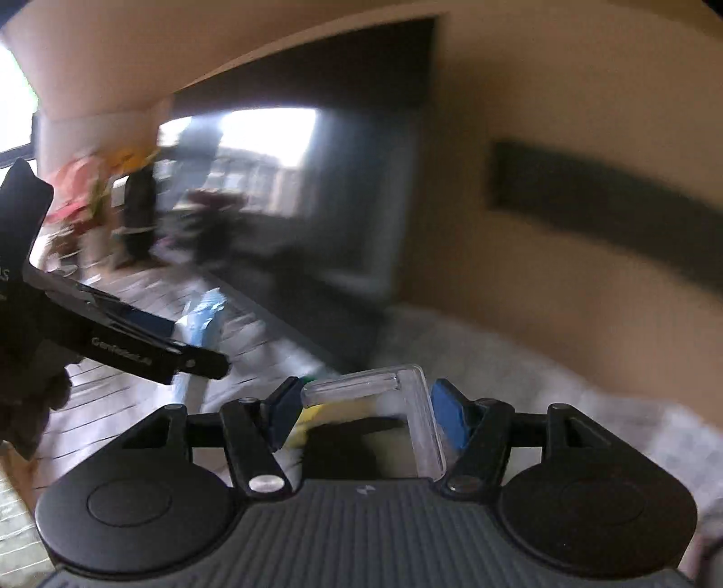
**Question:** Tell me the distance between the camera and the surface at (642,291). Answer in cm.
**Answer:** Approximately 26.8 centimeters.

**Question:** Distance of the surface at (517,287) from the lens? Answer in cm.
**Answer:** Approximately 36.9 centimeters.

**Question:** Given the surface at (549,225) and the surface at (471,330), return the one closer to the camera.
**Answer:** The surface at (549,225).

